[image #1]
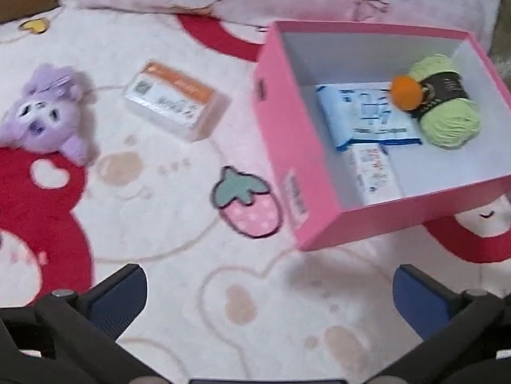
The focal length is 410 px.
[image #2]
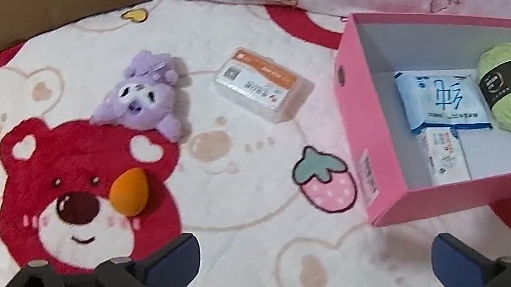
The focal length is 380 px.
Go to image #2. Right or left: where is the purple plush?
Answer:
left
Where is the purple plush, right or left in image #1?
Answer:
left
